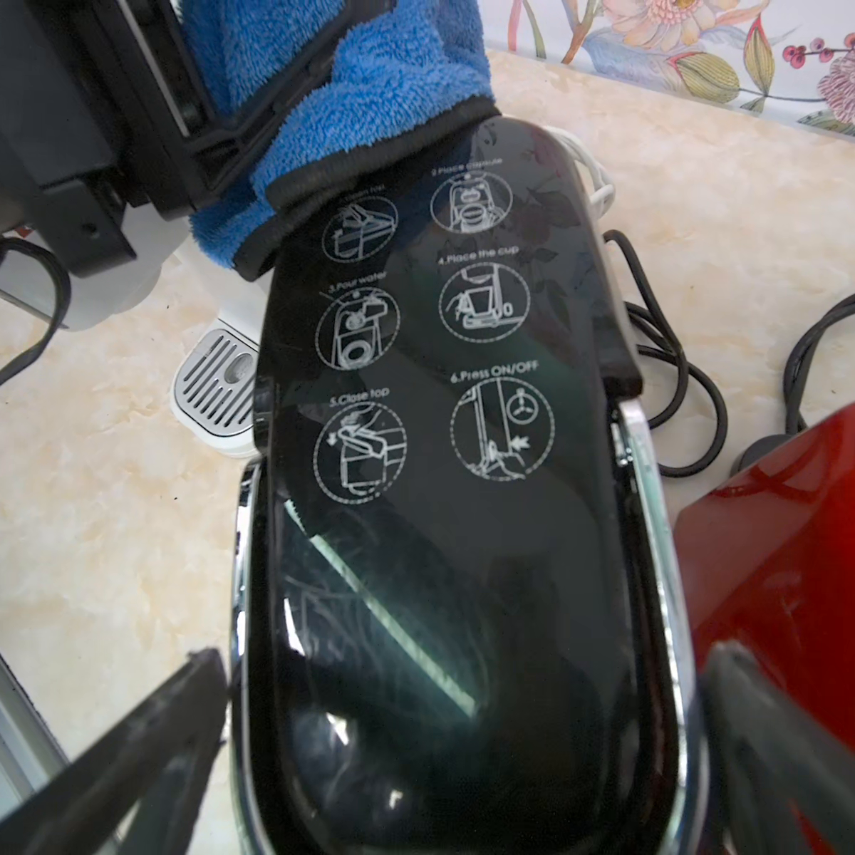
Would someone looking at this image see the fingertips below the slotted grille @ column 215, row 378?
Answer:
Yes.
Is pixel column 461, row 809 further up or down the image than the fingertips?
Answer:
Pixel column 461, row 809 is further down in the image.
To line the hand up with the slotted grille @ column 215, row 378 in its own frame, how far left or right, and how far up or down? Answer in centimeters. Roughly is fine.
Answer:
To center the slotted grille @ column 215, row 378 on the tool axis, the gripper moves 21 cm to the left and 7 cm down.
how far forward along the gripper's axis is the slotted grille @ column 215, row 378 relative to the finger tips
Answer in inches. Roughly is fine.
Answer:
Looks like 12 in.
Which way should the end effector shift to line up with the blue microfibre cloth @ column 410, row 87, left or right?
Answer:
Confirmed: left.
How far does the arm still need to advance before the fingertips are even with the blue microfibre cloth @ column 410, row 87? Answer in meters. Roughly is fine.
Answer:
The blue microfibre cloth @ column 410, row 87: 0.09 m.
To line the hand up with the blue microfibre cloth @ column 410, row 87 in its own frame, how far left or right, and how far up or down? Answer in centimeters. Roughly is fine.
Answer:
The gripper should go 2 cm to the left and 10 cm up.
